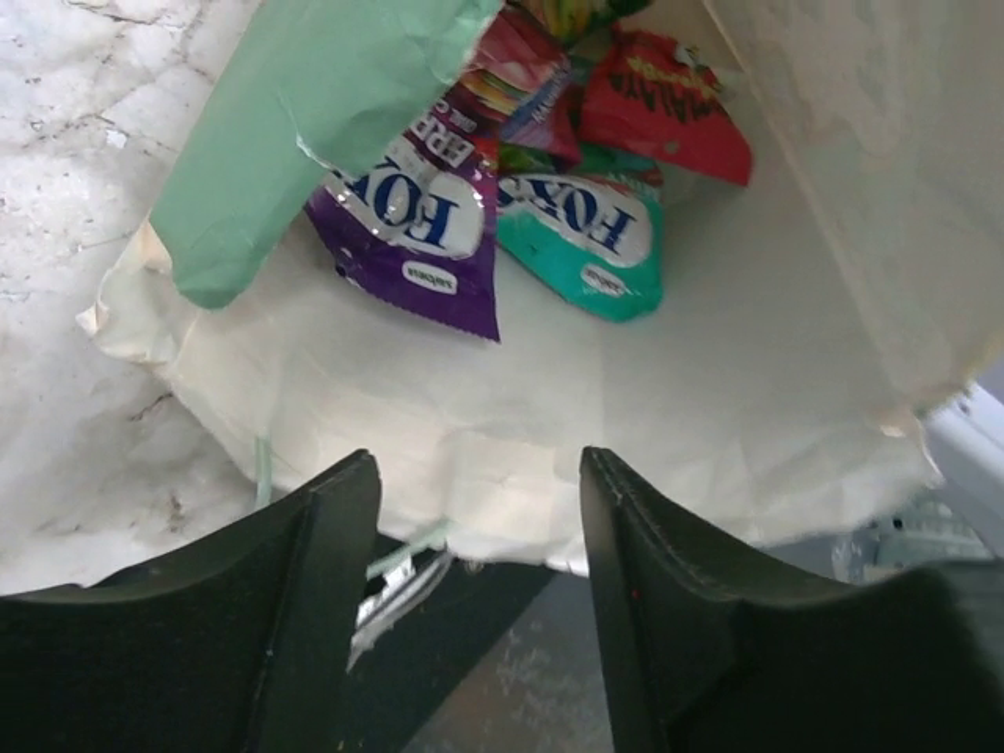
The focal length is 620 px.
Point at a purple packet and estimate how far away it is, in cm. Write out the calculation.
Location: (405, 228)
Edge pixels: (309, 217), (495, 215)
Size in pixels = sqrt((495 - 309)**2 + (217 - 215)**2) = 186 px
Physical size ~ 7.0 cm
Depth = focal length * physical size / size in pixels = 620 * 7.0 / 186 = 23.3 cm
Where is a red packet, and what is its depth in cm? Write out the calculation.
Location: (650, 105)
Edge pixels: (590, 79), (729, 118)
Size in pixels = sqrt((729 - 590)**2 + (118 - 79)**2) = 144 px
Physical size ~ 7.0 cm
Depth = focal length * physical size / size in pixels = 620 * 7.0 / 144 = 30.1 cm
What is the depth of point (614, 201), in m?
0.293
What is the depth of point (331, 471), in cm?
12.5
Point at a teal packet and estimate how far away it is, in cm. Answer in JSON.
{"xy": [584, 228], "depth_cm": 28.6}
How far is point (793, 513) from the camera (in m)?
0.203
